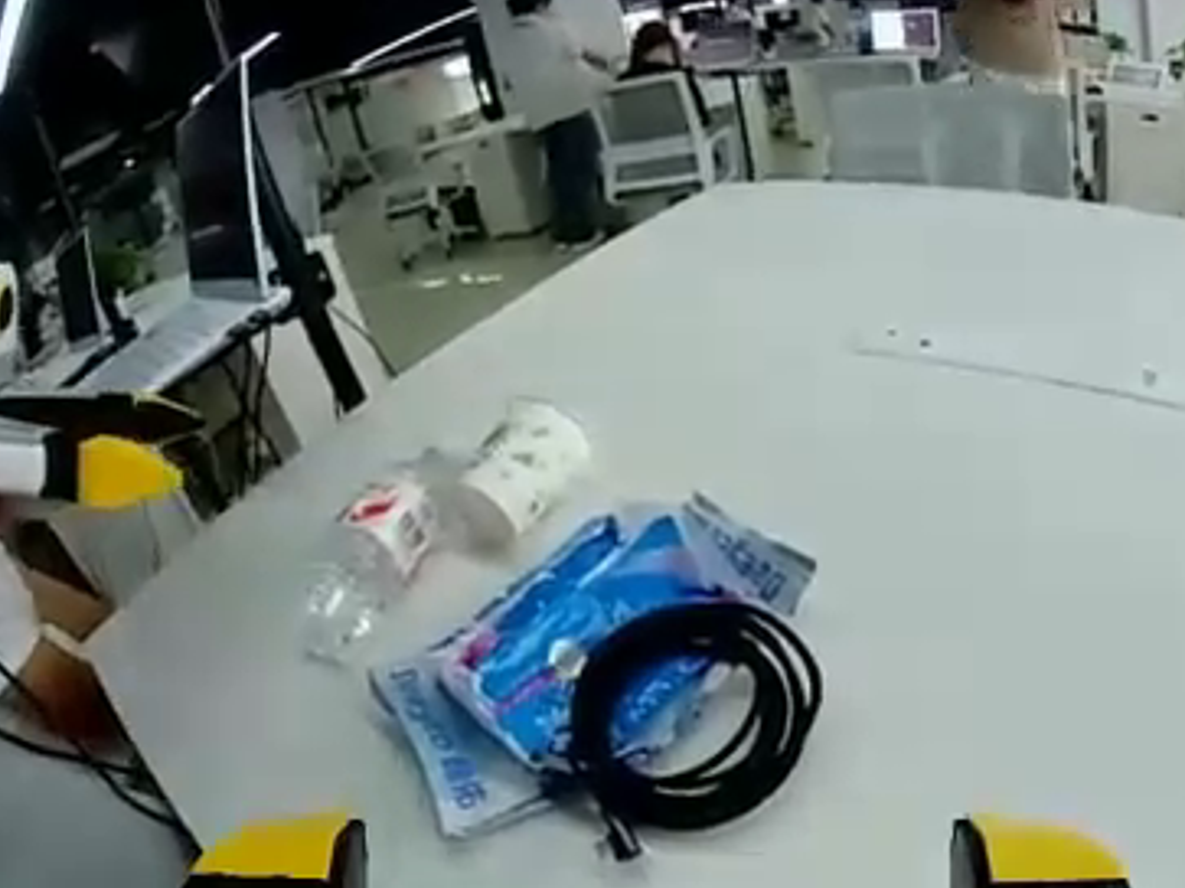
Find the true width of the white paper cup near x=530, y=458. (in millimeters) 56
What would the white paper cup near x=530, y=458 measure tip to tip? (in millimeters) 95
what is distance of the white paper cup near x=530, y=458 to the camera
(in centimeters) 41.4
